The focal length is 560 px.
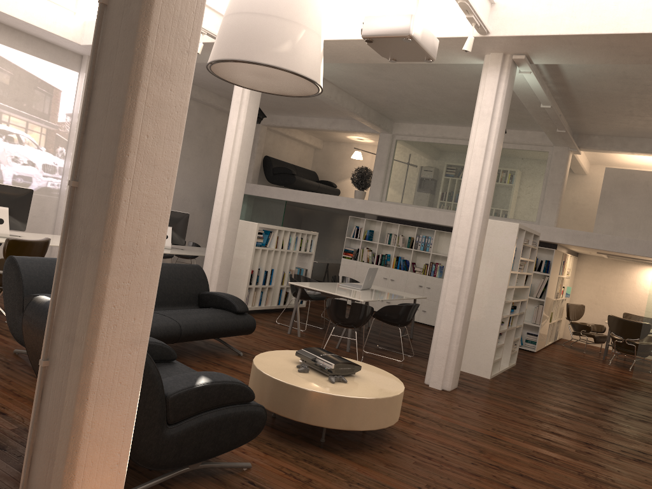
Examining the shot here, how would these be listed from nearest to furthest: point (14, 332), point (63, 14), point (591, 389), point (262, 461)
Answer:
1. point (262, 461)
2. point (14, 332)
3. point (591, 389)
4. point (63, 14)

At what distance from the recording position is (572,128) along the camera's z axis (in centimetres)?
1318

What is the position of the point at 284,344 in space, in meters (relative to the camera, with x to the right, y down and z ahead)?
(-0.70, 1.68, 9.48)

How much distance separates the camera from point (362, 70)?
1146cm

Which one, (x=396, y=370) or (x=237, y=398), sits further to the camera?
(x=396, y=370)

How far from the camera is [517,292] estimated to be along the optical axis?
37.5 feet

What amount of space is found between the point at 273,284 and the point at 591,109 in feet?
24.4

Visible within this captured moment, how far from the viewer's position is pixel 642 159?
1510 cm

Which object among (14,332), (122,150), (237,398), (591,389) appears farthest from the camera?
(591,389)

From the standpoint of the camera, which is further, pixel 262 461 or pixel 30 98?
pixel 30 98

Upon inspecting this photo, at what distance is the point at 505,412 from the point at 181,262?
11611 mm

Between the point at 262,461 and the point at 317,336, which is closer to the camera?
the point at 262,461

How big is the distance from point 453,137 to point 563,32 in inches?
317

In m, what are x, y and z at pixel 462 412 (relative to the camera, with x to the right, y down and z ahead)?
(1.78, 2.19, 7.36)

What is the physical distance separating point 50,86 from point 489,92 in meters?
9.70

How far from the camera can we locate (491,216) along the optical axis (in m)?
14.6

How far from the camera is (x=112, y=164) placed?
280 centimetres

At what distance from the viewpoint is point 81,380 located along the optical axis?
283cm

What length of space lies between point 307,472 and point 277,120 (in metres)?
14.7

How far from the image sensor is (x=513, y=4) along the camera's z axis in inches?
293

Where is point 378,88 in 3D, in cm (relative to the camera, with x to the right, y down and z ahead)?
(118, -350, 1268)

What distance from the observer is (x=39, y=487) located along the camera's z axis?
9.63 feet

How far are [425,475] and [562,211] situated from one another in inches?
554
